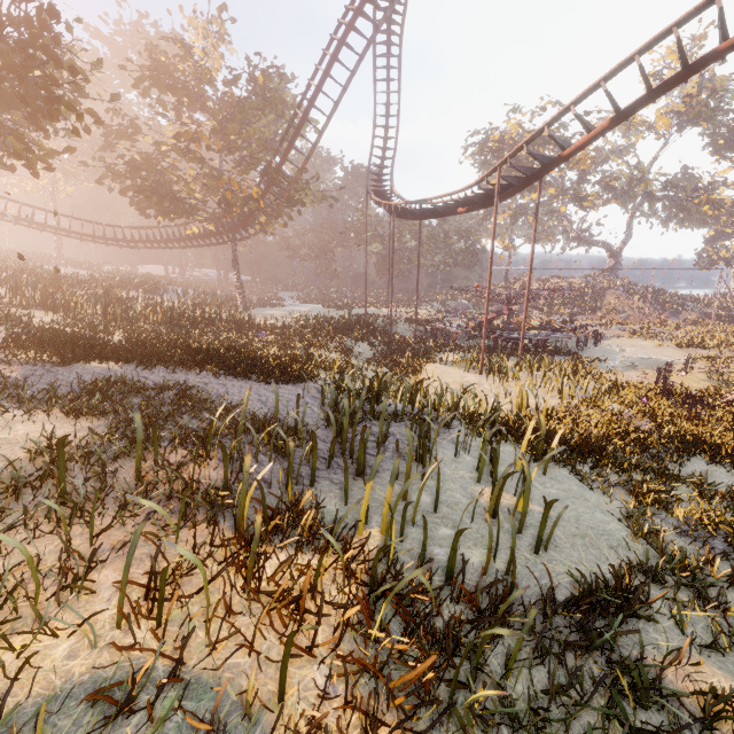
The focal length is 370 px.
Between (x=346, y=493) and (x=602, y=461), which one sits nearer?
(x=346, y=493)

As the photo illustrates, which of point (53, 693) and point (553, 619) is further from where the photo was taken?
point (553, 619)

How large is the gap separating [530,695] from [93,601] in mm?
3522

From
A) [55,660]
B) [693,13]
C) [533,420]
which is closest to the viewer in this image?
[55,660]

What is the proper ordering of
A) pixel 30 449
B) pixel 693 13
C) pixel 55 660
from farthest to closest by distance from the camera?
pixel 693 13
pixel 30 449
pixel 55 660

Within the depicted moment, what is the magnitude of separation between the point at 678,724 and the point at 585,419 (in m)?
9.58

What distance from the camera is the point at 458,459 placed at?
7.02m

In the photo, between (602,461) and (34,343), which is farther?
(34,343)

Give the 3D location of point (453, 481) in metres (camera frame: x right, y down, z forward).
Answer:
(1.44, 1.90, 6.10)

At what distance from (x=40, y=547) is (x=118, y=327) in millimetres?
15389

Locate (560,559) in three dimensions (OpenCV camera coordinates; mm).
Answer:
(2345, 2331, 4453)

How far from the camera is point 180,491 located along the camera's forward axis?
449 cm

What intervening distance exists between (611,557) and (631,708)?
6.87 feet

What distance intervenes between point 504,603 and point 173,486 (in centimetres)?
416

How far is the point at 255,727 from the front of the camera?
234 centimetres

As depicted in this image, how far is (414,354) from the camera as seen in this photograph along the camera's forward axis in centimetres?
2361

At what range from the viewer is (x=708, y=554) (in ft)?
15.9

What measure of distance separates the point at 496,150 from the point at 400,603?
187 ft

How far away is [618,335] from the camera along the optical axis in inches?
1207

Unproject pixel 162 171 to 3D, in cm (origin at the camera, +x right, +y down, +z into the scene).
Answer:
(-1397, -1335, 2505)

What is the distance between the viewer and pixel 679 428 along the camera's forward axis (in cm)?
1116

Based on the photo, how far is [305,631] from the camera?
3.05 metres

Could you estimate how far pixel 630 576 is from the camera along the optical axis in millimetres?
3988
